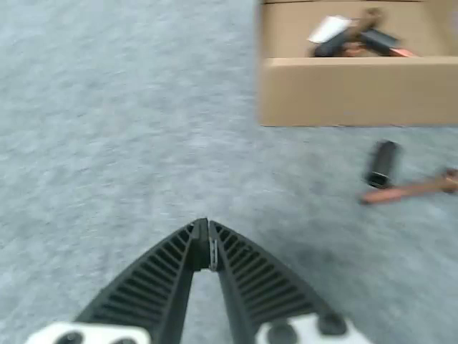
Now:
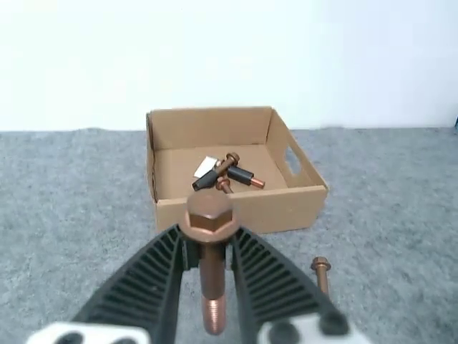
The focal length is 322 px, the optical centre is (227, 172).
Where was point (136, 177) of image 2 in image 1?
[236, 38]
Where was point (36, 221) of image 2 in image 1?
[119, 81]
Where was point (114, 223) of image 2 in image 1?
[204, 93]
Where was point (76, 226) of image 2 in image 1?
[162, 91]
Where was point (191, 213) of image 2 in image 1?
moved
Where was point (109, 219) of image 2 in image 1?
[198, 88]
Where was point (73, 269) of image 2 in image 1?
[157, 141]
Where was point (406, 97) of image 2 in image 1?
out of view
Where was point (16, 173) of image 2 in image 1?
[99, 24]
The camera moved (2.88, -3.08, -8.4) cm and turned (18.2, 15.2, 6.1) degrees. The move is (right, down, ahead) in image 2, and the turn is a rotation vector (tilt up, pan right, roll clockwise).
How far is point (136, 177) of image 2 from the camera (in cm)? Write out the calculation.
Same point in image 1: (236, 38)
Lens distortion: small
Corrected for the turn = (236, 38) rotated by (-18.2, -15.2, -6.1) degrees = (143, 150)
Shift in y = 150 - 177 = -27 px
Pixels from centre = 150 - 172 = -22 px
Depth = (focal length * move down - pixels from centre * move ahead) / shift = (322 * (-3.08) - (-22) * (-8.4)) / (-27) = (-991.76 - 184.8) / (-27) = -1176.56 / (-27) = 43.6 cm
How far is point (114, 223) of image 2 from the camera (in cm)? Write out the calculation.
Same point in image 1: (204, 93)
Lens distortion: small
Corrected for the turn = (204, 93) rotated by (-18.2, -15.2, -6.1) degrees = (112, 203)
Shift in y = 203 - 223 = -20 px
Pixels from centre = 203 - 172 = 31 px
Depth = (focal length * move down - pixels from centre * move ahead) / shift = (322 * (-3.08) - 31 * (-8.4)) / (-20) = (-991.76 - (-260.4)) / (-20) = -731.36 / (-20) = 36.6 cm
